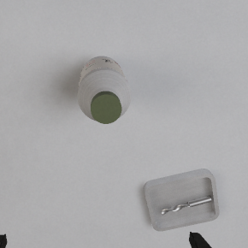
Depth of the point at (47, 78) from the viewer? Report lengths in inches. Leave out the unit.
Answer:
15.7
From the camera, how far is the tray at pixel (181, 194)? Report lengths in inches. Leave out the unit.
Answer:
19.4
Please tell me the depth of the bottle at pixel (104, 90) as seen from the camera. Report lengths in inches. Leave out the unit.
Answer:
11.4
Measure how far the bottle at pixel (104, 90) and the tray at pixel (181, 194) are from each other. Report lengths in inches. Leave out the unit.
Answer:
10.9
What's farther from the viewpoint: the point at (174, 226) or the point at (51, 13)?
Answer:
point at (174, 226)
